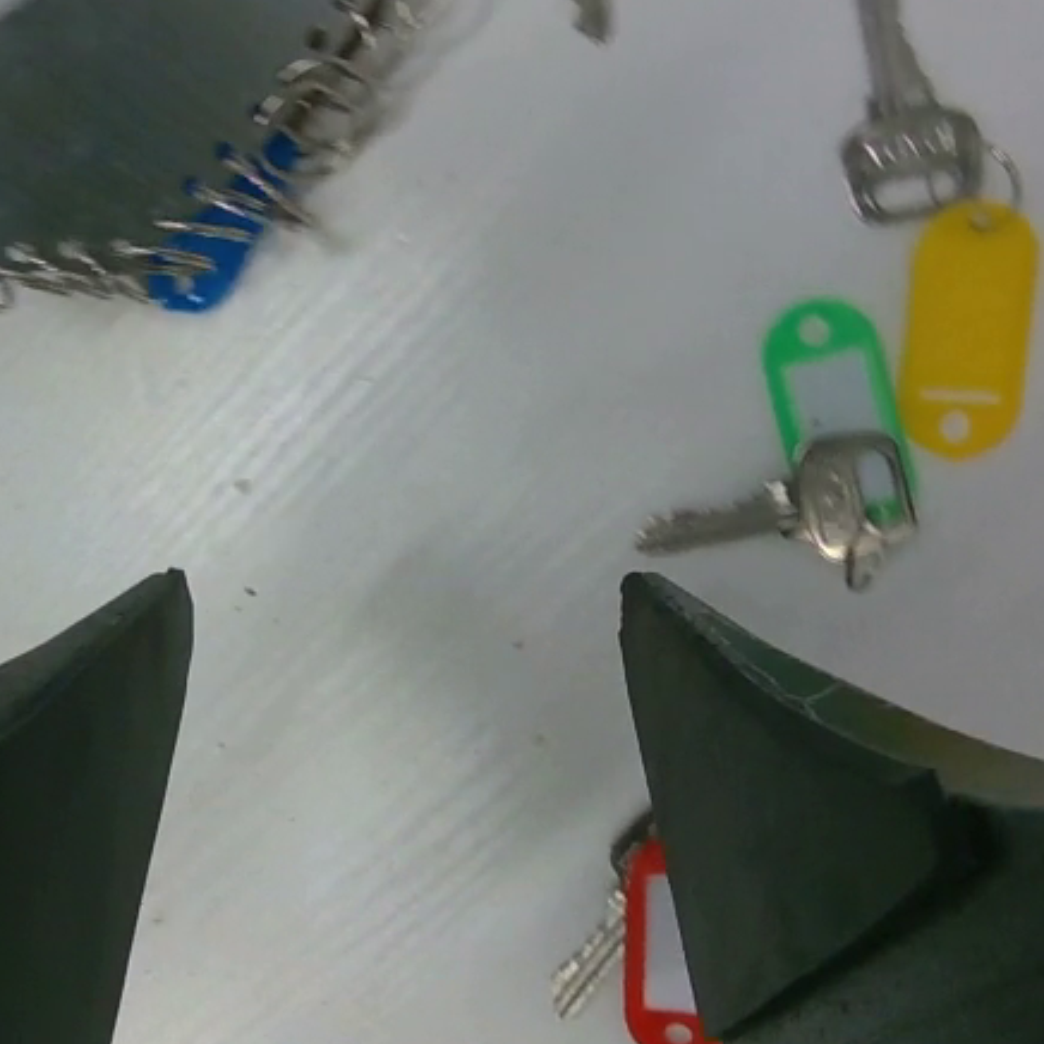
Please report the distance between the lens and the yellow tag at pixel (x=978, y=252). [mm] approximately 174 millimeters
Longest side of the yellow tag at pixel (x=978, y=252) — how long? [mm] approximately 49 millimeters
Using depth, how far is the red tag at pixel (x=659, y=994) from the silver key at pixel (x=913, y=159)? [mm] approximately 175 millimeters
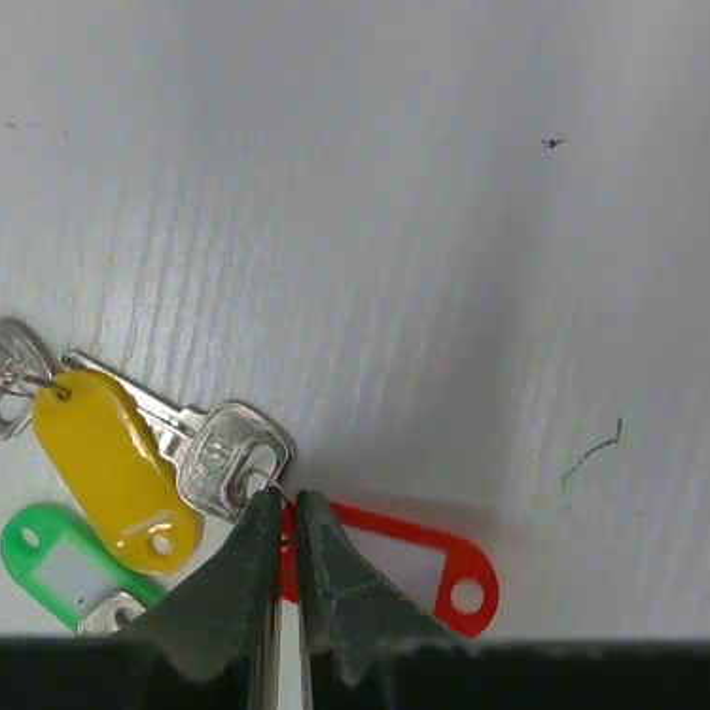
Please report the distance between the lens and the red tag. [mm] approximately 152 millimeters
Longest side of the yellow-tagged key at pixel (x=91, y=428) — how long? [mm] approximately 48 millimeters
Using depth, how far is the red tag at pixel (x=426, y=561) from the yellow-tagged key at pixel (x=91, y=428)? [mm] approximately 75 millimeters
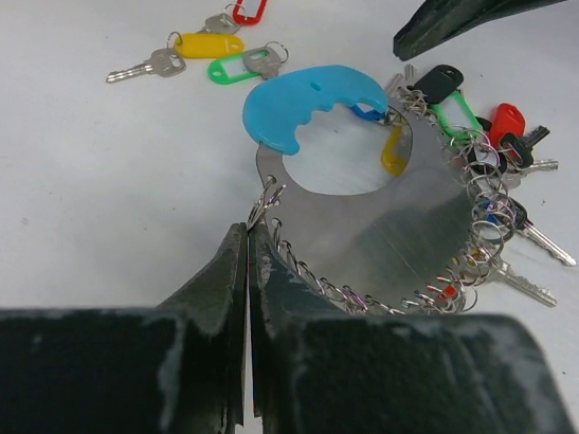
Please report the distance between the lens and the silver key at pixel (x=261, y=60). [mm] approximately 285 millimeters
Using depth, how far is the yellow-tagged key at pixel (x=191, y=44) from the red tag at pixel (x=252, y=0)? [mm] approximately 73 millimeters
